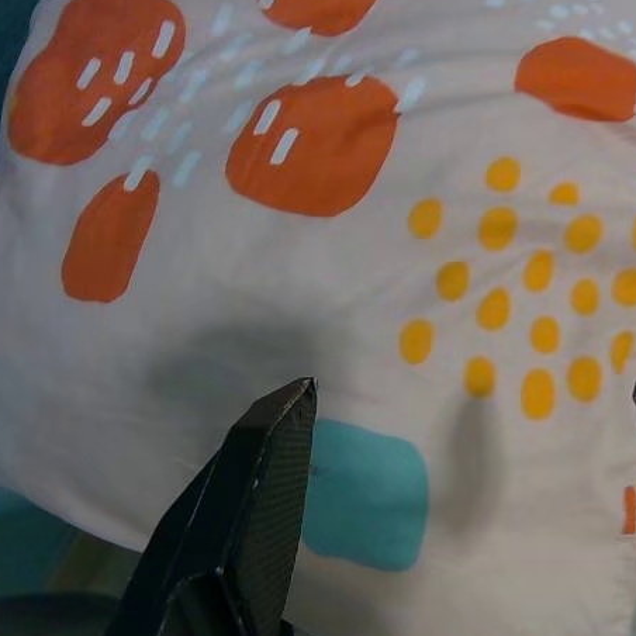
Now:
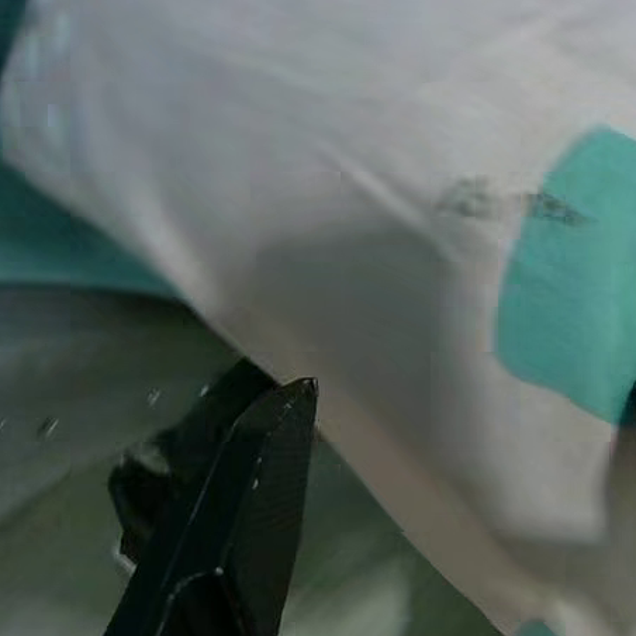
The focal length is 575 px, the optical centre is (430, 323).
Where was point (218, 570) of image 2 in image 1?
on the gripper
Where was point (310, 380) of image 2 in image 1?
on the gripper
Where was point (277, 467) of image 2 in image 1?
on the gripper
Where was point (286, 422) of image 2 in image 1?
on the gripper
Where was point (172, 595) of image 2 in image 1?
on the gripper
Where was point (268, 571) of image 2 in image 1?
on the gripper
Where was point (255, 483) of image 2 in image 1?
on the gripper
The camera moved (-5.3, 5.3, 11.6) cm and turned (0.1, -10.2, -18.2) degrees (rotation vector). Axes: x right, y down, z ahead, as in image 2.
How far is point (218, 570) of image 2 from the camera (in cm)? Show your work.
Match in image 1: it moves with the camera, so can't triangulate
Depth: about 6.5 cm
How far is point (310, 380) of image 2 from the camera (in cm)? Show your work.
Match in image 1: it moves with the camera, so can't triangulate
Depth: about 10.8 cm
